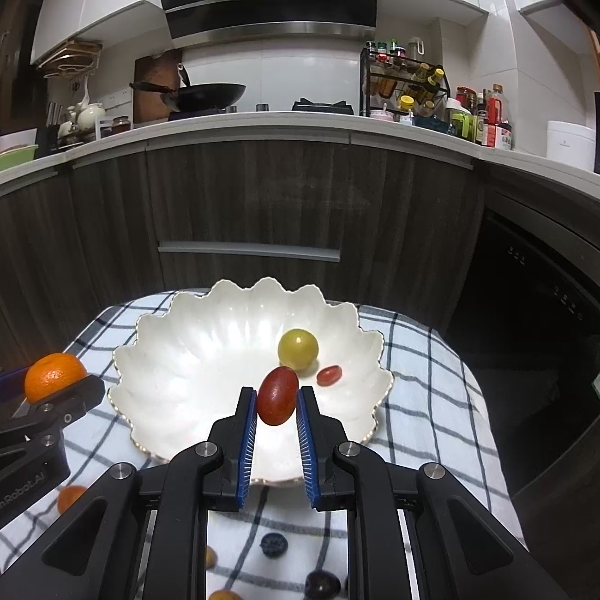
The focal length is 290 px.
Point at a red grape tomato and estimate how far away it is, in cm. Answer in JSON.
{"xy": [278, 396], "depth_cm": 11.5}
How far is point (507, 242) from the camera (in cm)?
49.2
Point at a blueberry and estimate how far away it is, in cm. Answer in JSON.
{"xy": [274, 543], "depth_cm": 16.9}
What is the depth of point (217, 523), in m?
0.19
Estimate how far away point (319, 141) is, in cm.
62.4
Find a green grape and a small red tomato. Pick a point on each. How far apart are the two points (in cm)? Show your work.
Green grape: at (297, 349), depth: about 31.4 cm
Small red tomato: at (328, 375), depth: about 31.2 cm
Offset across the image: about 4.6 cm
Depth offset = 31.4 - 31.2 = 0.2 cm
Total distance = sqrt(offset across the image^2 + depth offset^2) = sqrt(4.6^2 + 0.2^2) = 4.6 cm
